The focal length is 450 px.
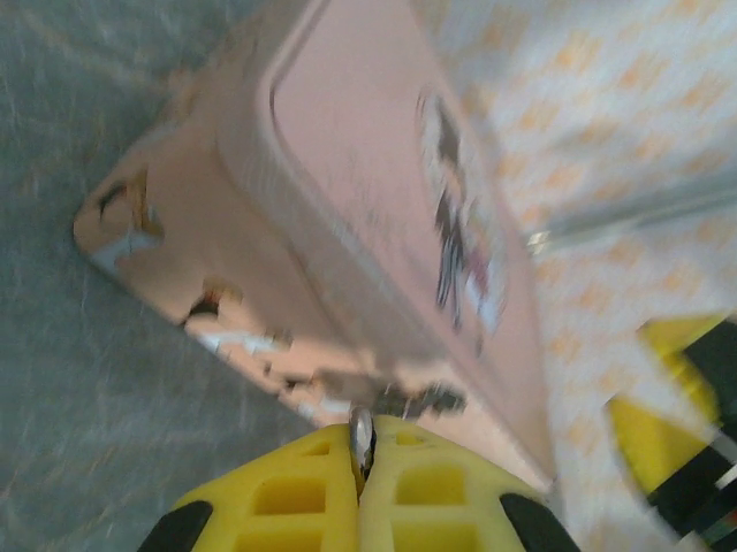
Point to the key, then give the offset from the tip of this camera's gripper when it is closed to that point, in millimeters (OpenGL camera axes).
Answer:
(362, 431), offset (-1, 6, 11)

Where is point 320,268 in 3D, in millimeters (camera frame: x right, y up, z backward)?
(-11, 2, -123)

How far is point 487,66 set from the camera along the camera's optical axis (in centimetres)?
53.7

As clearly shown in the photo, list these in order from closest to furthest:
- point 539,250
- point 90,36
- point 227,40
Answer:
1. point 90,36
2. point 227,40
3. point 539,250

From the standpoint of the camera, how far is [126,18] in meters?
0.18

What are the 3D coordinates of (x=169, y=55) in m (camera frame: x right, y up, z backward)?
(-0.084, 0.096, -0.195)

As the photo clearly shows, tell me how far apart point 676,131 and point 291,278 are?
2.286 ft

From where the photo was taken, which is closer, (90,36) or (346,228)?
(346,228)

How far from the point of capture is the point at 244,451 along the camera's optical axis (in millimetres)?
178

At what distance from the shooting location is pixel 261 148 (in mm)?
99

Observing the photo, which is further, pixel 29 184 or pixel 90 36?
pixel 90 36

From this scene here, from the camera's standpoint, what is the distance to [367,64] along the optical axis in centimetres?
15.7

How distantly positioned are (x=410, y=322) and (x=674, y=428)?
0.885 ft

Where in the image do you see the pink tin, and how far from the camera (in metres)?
(380, 219), 0.135 metres

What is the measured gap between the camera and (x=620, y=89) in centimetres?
56.2

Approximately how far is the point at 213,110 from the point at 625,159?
2.344ft

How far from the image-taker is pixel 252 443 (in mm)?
183

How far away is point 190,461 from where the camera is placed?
0.16 meters

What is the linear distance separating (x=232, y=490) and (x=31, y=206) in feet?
0.38
